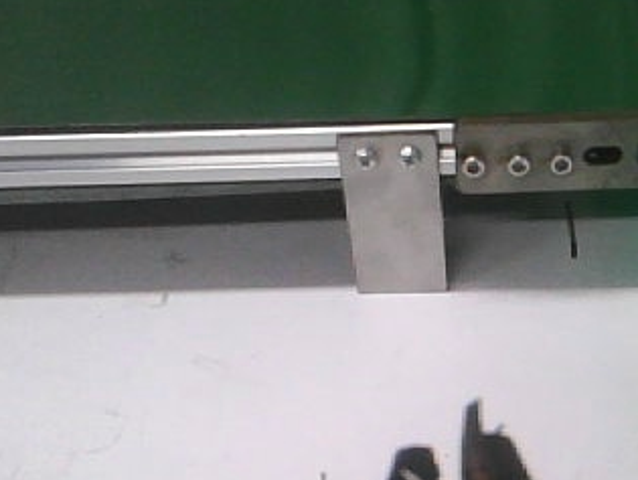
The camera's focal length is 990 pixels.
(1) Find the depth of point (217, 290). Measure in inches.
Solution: 14.9 inches
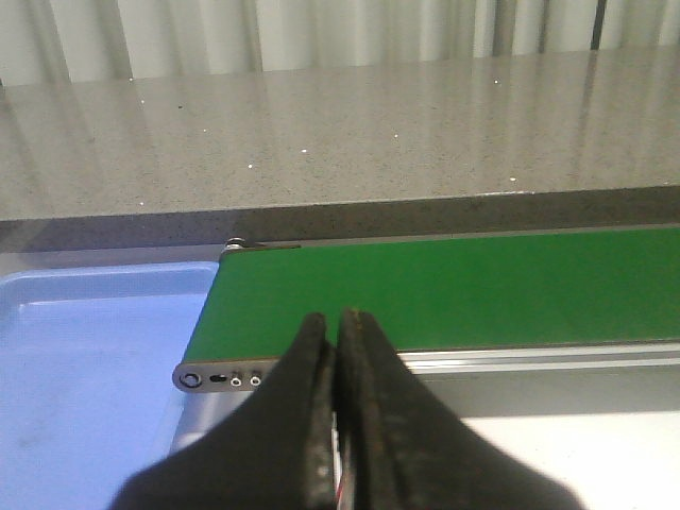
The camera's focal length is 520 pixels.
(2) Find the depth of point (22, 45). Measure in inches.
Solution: 43.0 inches
